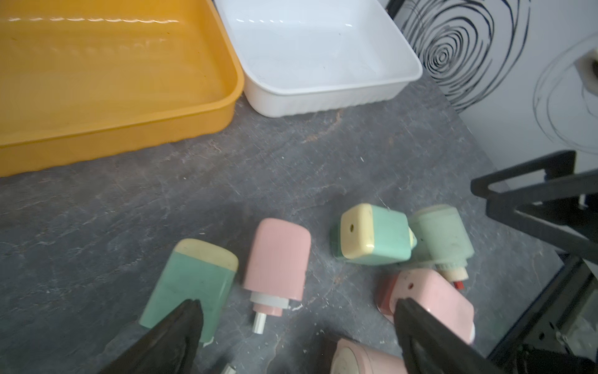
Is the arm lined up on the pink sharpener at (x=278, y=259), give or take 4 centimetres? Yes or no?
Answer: No.
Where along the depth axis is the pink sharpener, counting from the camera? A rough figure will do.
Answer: 19 centimetres.
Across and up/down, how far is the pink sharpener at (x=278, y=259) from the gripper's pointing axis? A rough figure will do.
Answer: Left by 2 centimetres and down by 5 centimetres.
